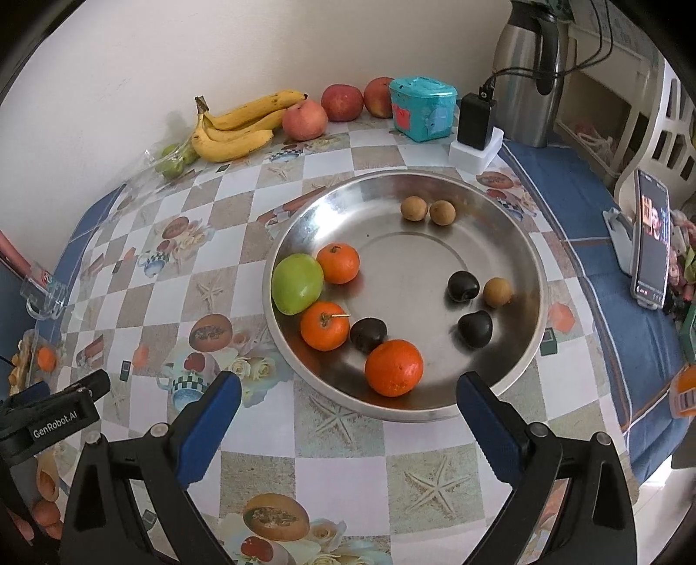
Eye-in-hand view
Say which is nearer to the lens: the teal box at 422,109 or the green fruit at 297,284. green fruit
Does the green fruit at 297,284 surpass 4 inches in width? no
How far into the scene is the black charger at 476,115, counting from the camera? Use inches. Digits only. 8.9
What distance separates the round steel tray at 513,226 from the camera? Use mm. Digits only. 202
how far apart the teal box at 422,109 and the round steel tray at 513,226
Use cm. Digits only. 20.9
